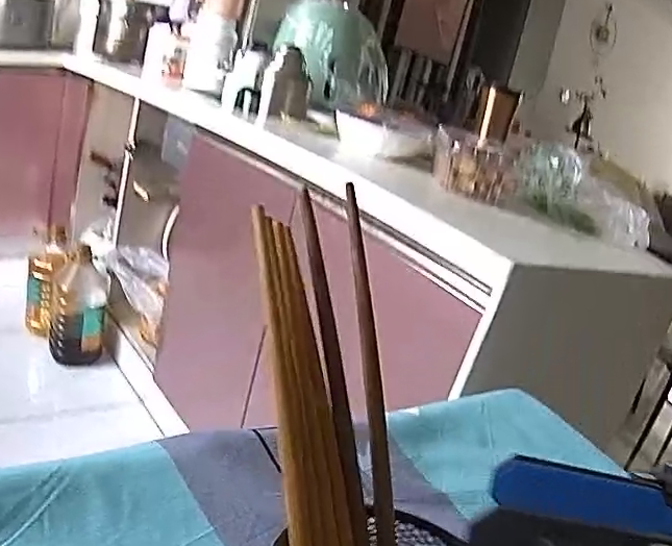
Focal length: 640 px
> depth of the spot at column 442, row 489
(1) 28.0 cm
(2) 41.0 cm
2
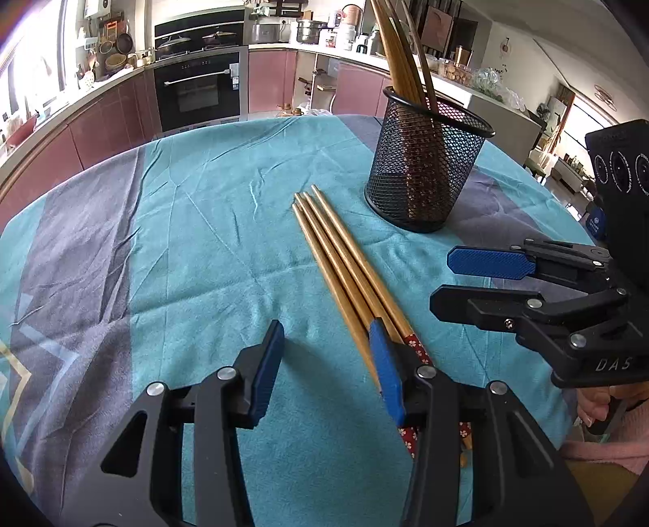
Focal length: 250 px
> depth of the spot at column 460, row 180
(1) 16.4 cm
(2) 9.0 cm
1
